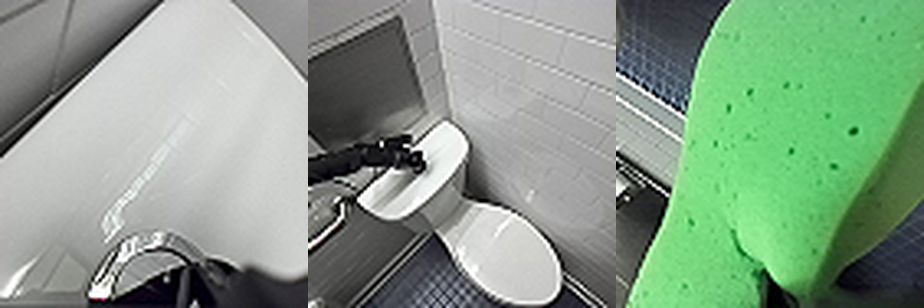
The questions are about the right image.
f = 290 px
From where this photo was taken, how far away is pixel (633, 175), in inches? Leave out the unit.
35.0
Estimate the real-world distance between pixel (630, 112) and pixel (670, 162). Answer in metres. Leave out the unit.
0.272
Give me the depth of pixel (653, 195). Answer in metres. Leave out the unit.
0.871
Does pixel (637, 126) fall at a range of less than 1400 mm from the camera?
yes
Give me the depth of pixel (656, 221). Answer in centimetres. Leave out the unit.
82.5
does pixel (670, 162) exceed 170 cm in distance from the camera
no
